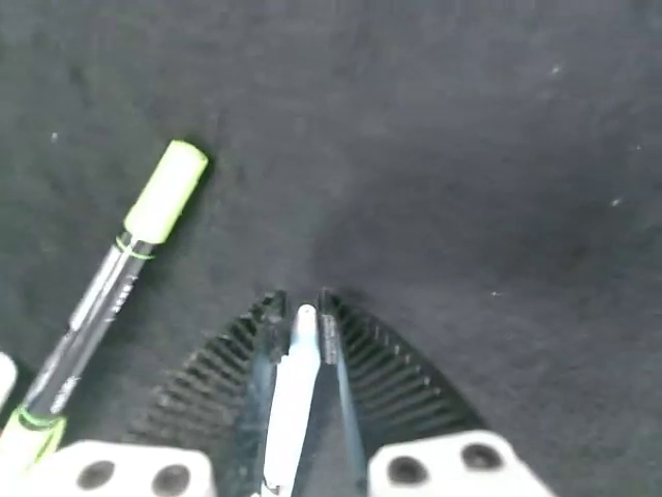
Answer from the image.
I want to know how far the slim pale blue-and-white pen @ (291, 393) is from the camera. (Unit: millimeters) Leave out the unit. 134
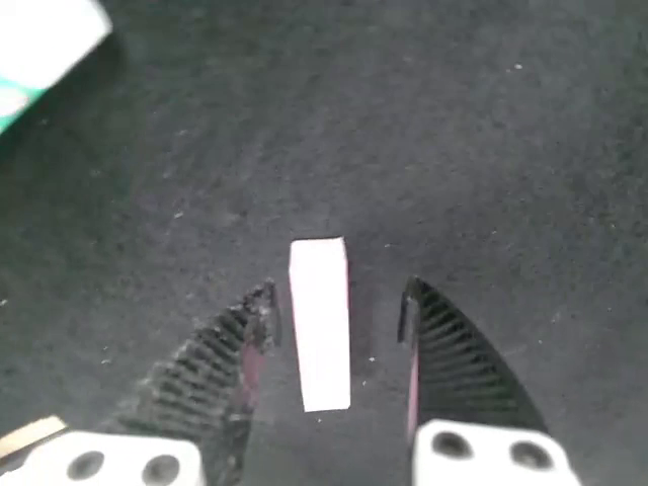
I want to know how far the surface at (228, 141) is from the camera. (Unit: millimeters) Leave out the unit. 136
